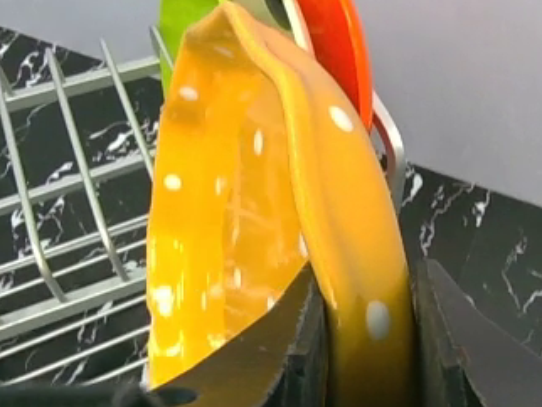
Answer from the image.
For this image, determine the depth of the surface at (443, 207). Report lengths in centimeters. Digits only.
58.9
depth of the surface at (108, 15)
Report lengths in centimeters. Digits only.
66.1
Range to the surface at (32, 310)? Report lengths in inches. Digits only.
13.2
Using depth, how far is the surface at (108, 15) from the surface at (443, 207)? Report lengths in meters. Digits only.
0.369
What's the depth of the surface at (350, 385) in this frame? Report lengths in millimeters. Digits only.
113
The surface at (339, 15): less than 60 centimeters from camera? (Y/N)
Y
